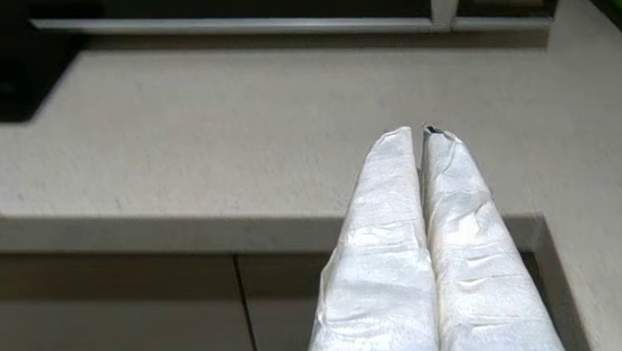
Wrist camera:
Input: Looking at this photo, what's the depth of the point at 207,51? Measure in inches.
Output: About 19.5 in
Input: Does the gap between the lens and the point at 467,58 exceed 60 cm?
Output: No
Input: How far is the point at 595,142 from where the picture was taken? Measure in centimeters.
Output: About 37.1 cm
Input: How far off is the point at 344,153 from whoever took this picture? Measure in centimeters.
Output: About 38.3 cm
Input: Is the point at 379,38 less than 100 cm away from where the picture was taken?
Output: Yes
